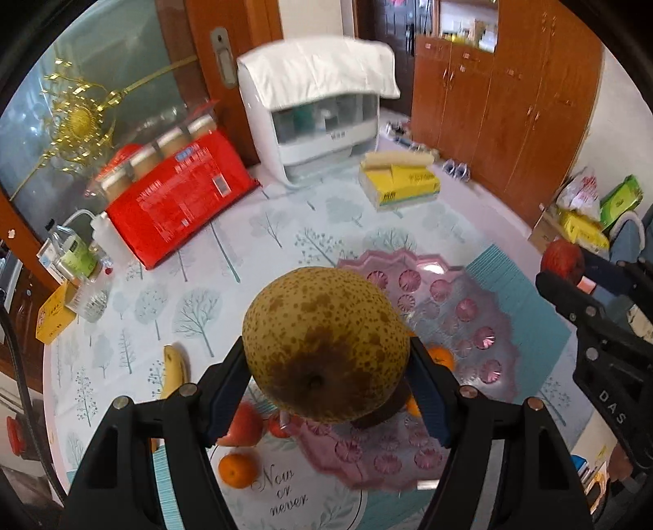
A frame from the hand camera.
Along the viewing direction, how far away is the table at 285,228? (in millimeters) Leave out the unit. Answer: 441
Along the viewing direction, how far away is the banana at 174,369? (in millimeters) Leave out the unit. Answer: 281
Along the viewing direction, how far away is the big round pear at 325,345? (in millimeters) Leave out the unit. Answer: 79
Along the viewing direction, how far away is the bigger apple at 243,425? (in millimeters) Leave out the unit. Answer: 219
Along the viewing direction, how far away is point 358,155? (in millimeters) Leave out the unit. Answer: 523
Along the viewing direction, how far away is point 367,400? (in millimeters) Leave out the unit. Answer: 84
